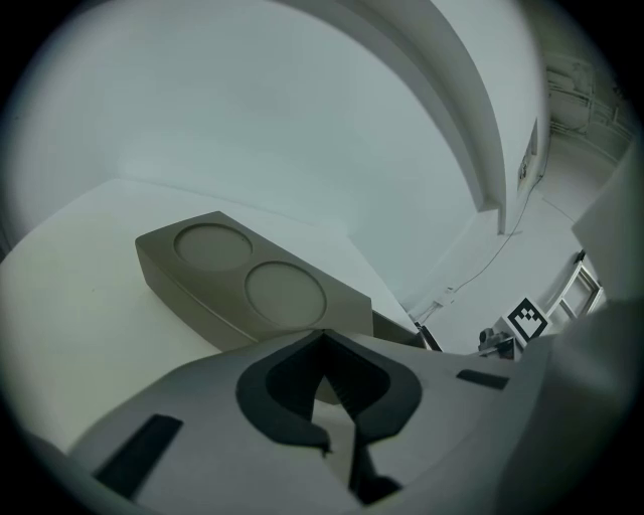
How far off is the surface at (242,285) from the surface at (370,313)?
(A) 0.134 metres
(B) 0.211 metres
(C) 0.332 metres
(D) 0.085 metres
(A)
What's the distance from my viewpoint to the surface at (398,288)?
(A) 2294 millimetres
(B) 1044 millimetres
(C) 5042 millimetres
(B)
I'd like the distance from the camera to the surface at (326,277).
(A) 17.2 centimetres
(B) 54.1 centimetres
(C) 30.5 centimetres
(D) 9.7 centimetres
(A)
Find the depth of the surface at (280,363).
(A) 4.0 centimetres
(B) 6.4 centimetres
(B)
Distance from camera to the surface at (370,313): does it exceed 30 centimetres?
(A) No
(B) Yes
(A)
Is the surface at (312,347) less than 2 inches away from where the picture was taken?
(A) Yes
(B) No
(B)
